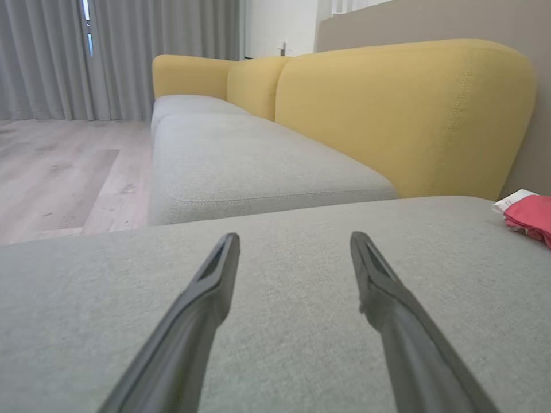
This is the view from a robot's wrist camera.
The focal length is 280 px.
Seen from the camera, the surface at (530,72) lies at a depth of 0.610 m.
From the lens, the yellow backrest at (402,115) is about 0.714 m away.
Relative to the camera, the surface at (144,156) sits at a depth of 1.938 m.
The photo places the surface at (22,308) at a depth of 0.196 m.
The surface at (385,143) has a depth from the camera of 0.769 m.
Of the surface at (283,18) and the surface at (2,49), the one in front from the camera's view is the surface at (283,18).
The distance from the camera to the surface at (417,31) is 1.016 m.
